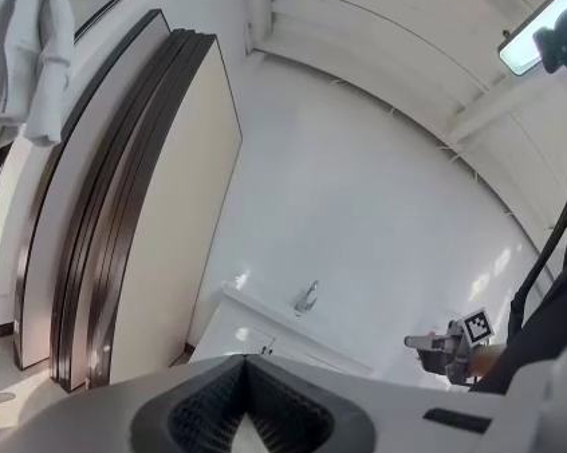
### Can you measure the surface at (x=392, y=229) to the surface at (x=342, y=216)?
0.45 m

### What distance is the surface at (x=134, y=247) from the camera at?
0.58 m

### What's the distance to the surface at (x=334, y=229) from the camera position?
1.60 m

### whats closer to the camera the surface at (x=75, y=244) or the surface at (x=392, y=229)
the surface at (x=75, y=244)

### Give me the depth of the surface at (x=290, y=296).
1.48 m

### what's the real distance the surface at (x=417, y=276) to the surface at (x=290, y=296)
1.12 m

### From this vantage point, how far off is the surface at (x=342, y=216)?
1.62 m

